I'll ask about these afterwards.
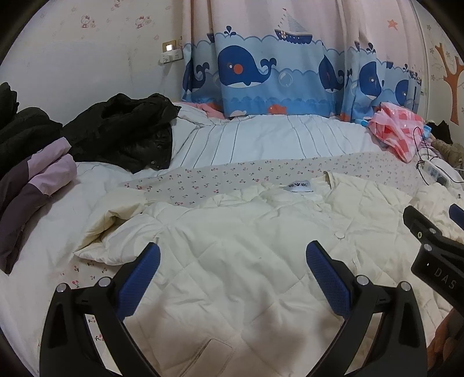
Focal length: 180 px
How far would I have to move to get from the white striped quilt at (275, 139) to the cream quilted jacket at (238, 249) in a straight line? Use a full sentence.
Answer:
Measured in 3D, the distance from the white striped quilt at (275, 139) to the cream quilted jacket at (238, 249) is 53.9 centimetres.
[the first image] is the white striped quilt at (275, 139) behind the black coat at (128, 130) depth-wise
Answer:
yes
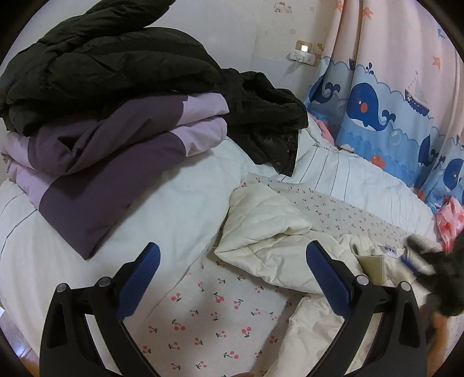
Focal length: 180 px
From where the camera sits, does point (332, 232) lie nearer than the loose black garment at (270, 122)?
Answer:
yes
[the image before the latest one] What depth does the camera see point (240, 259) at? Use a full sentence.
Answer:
From where the picture was taken, point (240, 259) is about 19.3 centimetres away.
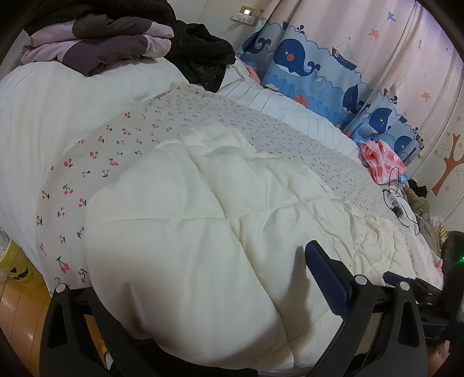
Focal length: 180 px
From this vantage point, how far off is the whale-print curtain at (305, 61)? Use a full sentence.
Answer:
The whale-print curtain at (305, 61) has a depth from the camera of 82.5 centimetres.
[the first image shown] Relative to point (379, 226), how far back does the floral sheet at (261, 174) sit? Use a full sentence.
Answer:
The additional distance from the camera to the floral sheet at (261, 174), beyond point (379, 226), is 24.1 centimetres.
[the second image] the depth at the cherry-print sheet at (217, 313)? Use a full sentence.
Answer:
The cherry-print sheet at (217, 313) is at a depth of 20.8 centimetres.
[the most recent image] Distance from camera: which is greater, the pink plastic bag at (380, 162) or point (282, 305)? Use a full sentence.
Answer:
Between the pink plastic bag at (380, 162) and point (282, 305), the one lying at greater depth is the pink plastic bag at (380, 162).
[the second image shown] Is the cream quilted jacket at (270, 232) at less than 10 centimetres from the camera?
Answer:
no
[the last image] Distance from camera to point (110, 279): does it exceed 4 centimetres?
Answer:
yes
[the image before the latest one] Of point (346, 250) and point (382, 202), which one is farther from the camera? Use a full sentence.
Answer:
Between point (346, 250) and point (382, 202), the one that lies farther from the camera is point (382, 202).
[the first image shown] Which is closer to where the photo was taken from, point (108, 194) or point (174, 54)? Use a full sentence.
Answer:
Looking at point (108, 194) and point (174, 54), what sits nearer the lens is point (108, 194).
